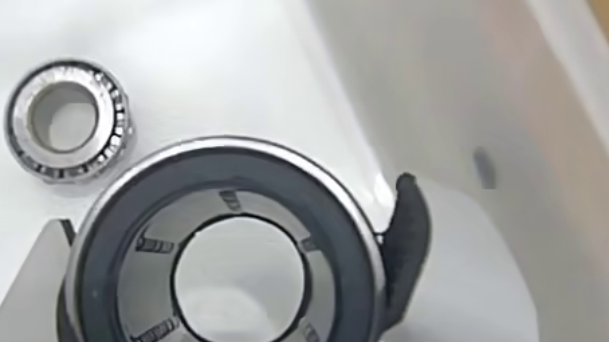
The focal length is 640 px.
The distance between the lens and the large black-rimmed bearing located at (224, 310) is 184 mm.
The range from the camera to the small bearing located at (70, 116) is 197 mm.
For the small bearing located at (70, 116), the width is 37 mm.
